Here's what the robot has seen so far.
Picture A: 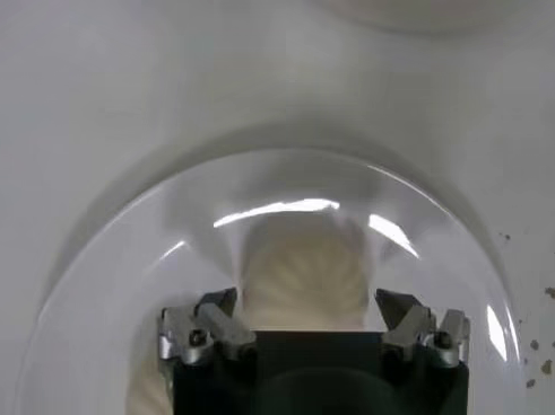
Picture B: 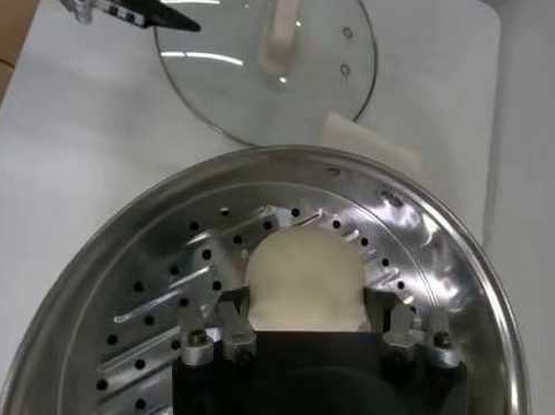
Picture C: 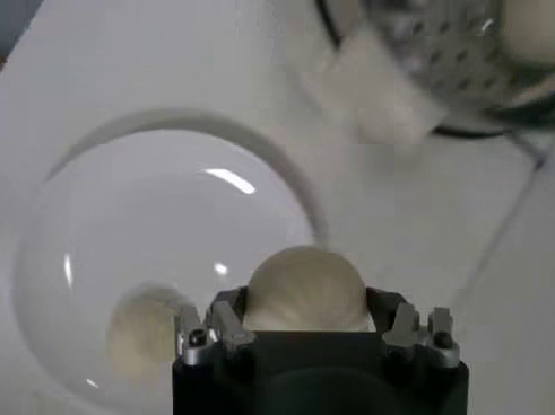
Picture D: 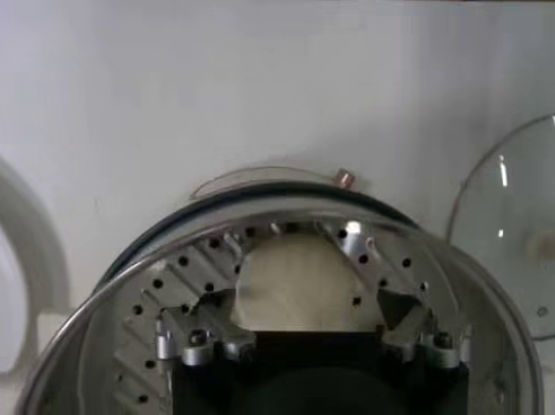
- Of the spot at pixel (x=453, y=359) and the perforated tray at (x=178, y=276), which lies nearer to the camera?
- The spot at pixel (x=453, y=359), I think.
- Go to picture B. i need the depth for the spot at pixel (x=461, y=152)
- Approximately 507 mm.
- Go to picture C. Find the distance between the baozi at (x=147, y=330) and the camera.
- That's 392 mm.
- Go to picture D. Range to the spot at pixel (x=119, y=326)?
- Looks like 244 mm.
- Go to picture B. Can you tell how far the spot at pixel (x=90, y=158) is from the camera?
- 402 mm.
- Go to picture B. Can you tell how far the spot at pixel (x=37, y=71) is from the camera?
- Its depth is about 407 mm.
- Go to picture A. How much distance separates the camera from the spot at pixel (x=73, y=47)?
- 237 mm.
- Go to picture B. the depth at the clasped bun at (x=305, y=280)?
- I'd say 231 mm.
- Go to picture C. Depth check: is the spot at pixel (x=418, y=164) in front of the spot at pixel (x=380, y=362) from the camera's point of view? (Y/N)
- N
